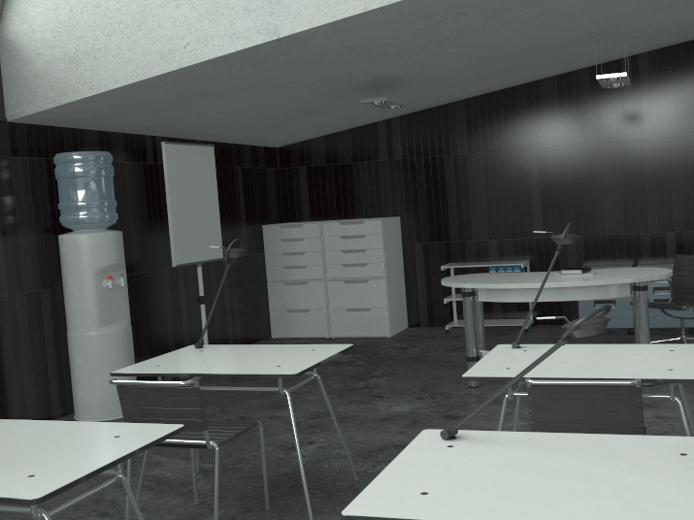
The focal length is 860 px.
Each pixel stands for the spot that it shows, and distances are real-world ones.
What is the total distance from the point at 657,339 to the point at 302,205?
3902mm

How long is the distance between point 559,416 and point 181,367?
5.63 ft

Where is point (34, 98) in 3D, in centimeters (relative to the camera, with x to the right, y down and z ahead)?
(-197, -102, 547)

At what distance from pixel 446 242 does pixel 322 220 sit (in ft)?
4.52

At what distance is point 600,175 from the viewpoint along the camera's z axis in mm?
8147

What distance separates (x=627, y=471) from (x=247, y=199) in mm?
6849

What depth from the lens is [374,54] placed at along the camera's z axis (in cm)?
577

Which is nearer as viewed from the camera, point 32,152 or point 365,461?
point 365,461

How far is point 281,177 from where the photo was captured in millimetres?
9322

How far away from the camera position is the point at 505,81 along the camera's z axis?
796 centimetres

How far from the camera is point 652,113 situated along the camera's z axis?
7.94 meters

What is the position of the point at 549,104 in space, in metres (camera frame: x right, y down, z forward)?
(1.97, -1.51, 8.27)

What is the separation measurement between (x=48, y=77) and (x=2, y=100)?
362mm

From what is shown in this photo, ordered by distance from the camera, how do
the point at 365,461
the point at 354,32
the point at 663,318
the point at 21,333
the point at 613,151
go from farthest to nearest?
the point at 613,151
the point at 663,318
the point at 21,333
the point at 354,32
the point at 365,461

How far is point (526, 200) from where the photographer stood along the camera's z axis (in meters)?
8.41

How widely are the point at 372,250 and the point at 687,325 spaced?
297cm

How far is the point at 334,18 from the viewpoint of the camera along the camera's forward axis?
187 inches

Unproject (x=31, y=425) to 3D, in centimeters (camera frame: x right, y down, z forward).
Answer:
(-106, 56, 294)

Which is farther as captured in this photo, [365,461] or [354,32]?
[354,32]

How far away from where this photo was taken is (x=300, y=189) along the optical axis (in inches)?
364

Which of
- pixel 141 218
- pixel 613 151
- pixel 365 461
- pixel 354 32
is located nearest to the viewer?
pixel 365 461

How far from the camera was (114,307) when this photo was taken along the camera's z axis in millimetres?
5811

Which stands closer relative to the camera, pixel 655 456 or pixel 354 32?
pixel 655 456
